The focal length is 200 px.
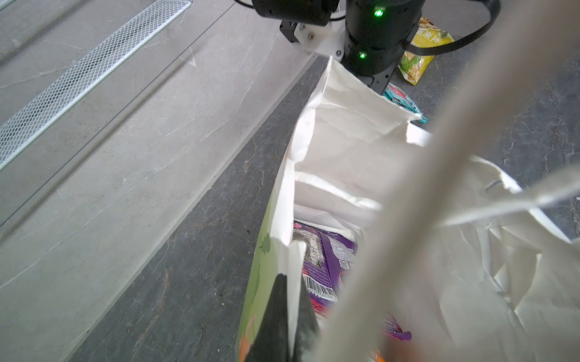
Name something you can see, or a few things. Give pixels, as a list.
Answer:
- purple packet (326, 266)

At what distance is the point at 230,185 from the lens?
0.49 m

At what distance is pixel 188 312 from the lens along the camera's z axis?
0.37 meters

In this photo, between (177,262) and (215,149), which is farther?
(215,149)

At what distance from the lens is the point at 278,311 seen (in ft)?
0.23

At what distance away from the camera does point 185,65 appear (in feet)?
1.34

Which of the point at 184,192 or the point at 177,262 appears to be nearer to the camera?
the point at 177,262

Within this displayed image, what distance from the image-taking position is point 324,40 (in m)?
0.23

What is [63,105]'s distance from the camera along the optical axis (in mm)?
233

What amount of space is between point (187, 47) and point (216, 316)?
46.9 cm

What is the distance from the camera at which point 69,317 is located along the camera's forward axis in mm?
413

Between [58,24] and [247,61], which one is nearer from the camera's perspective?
[58,24]

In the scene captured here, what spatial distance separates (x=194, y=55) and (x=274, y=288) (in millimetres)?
465

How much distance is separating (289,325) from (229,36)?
52.2 cm

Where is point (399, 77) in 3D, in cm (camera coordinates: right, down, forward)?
(24.8, -20.0, 46.0)

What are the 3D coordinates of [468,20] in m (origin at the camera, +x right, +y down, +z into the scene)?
(0.420, -0.333, 0.478)

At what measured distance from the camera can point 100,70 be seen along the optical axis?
9.93 inches

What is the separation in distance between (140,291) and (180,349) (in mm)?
163
